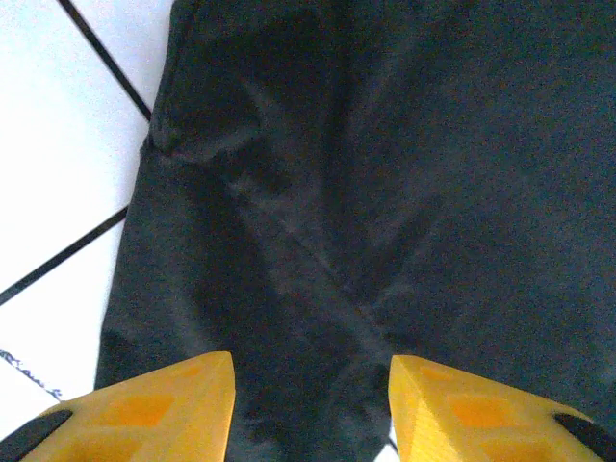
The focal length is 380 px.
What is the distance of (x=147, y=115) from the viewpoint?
0.505 feet

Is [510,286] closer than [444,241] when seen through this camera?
No

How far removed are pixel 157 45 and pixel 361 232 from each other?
125mm

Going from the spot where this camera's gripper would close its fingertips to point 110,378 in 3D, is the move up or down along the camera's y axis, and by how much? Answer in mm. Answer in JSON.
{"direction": "down", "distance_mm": 29}

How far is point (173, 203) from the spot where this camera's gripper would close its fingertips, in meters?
0.094

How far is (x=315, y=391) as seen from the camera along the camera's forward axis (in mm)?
214

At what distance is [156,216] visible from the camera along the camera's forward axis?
0.153 meters

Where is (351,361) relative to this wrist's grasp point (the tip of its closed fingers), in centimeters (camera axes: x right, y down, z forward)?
(2.5, 3.9, 12.4)

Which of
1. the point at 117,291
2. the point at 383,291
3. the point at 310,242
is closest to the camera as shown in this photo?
the point at 117,291

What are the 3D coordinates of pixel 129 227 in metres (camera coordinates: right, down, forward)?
(-0.070, -0.002, 0.151)

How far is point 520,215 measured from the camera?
0.855 feet

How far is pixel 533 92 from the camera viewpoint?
0.241m

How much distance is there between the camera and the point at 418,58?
0.649 ft

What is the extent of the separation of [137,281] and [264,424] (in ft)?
0.350

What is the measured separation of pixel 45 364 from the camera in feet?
0.506

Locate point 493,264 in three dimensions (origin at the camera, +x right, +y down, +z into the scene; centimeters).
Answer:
(12.7, 2.1, 25.8)

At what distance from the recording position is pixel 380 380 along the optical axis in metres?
0.231

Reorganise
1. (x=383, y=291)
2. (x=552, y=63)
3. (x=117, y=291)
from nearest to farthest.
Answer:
(x=117, y=291), (x=383, y=291), (x=552, y=63)

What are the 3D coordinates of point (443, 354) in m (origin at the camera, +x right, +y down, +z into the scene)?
(0.089, 0.079, 0.246)

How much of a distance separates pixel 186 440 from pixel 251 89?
0.446 feet

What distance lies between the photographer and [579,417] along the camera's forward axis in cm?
6.3

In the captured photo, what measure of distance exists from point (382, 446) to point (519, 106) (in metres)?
0.236

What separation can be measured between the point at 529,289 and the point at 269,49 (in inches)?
9.88

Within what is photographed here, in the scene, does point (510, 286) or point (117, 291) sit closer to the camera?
point (117, 291)

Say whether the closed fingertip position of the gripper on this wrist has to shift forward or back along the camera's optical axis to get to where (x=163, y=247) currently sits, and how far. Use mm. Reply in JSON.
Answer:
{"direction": "forward", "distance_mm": 65}

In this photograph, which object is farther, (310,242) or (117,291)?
(310,242)
